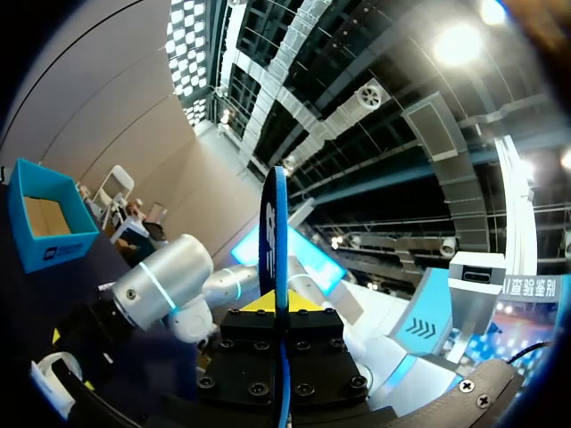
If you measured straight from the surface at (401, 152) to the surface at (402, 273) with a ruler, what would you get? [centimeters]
Around 559.7 centimeters
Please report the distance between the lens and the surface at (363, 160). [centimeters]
Around 631.2 centimeters
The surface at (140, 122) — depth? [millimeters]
Around 1537 millimeters
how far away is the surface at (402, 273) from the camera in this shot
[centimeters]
Around 737.0 centimeters
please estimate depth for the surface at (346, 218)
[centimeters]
Around 873.9 centimeters
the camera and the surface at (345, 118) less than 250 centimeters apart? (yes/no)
No
